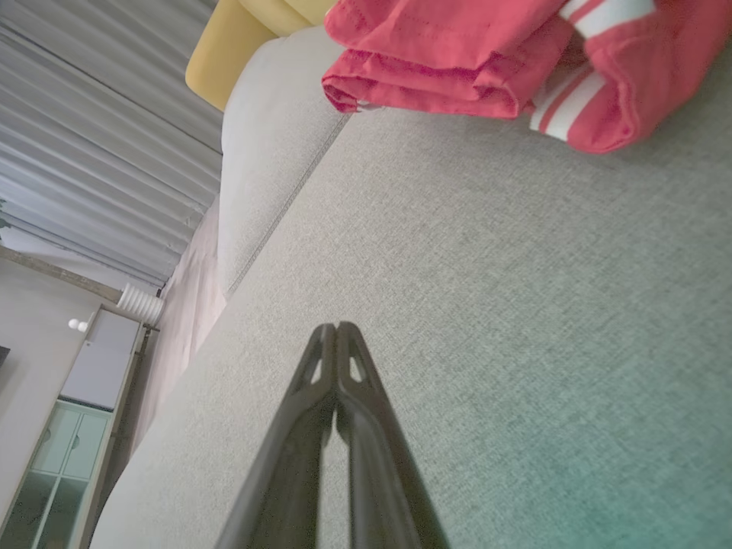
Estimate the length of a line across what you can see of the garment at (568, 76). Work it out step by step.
Actual size ≈ 14.8 cm
Opposite edges: (324, 76), (703, 76)
Apparent size = 703 - 324 = 379 px
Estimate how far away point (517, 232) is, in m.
0.153
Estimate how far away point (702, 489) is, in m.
0.089
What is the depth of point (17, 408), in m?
2.288
